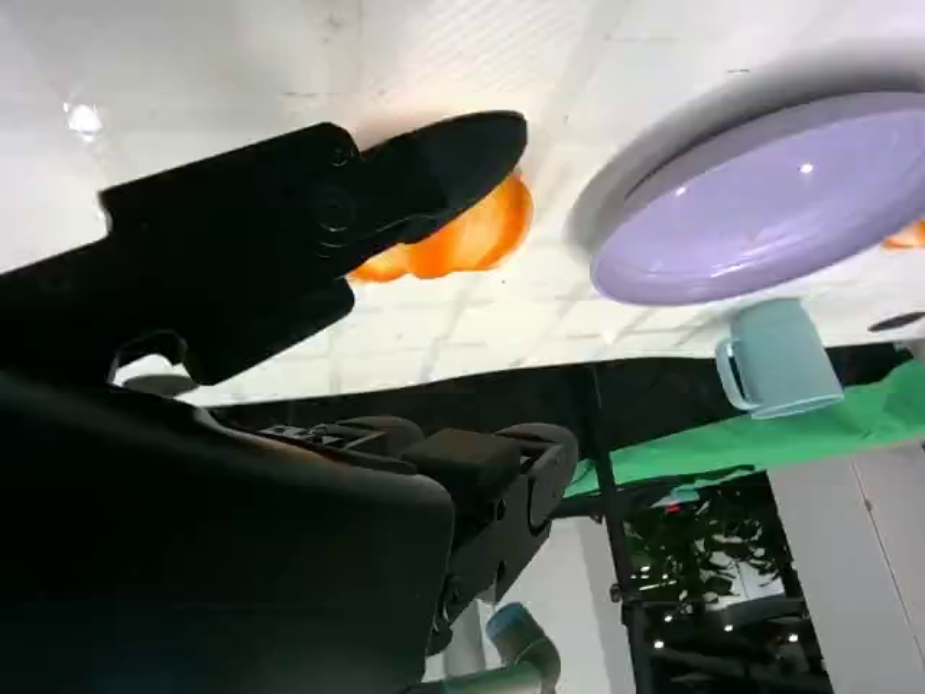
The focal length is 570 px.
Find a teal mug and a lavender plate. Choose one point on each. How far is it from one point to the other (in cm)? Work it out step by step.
Teal mug: at (773, 363), depth ≈ 49.9 cm
Lavender plate: at (766, 195), depth ≈ 32.1 cm
Offset in the image plane ≈ 14.3 cm
Depth offset = 49.9 − 32.1 = 17.8 cm
Distance = √(offset in the image plane² + depth offset²) = √(14.3² + 17.8²) = 22.8 cm
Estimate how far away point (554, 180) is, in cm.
28.2
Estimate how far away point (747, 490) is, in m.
4.177
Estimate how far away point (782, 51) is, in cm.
21.7
